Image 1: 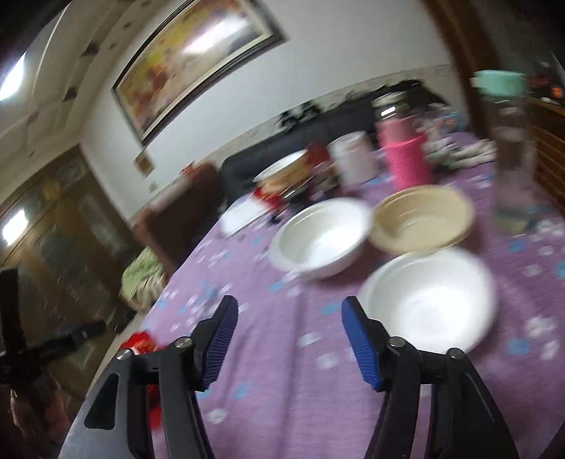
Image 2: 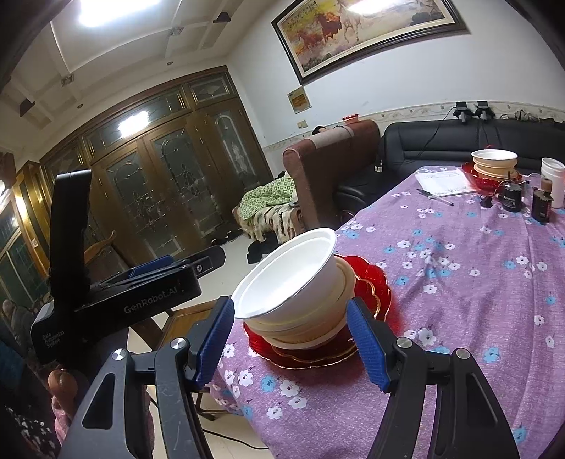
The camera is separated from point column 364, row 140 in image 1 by 44.3 cm.
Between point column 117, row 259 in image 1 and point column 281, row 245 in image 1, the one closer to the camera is point column 281, row 245 in image 1.
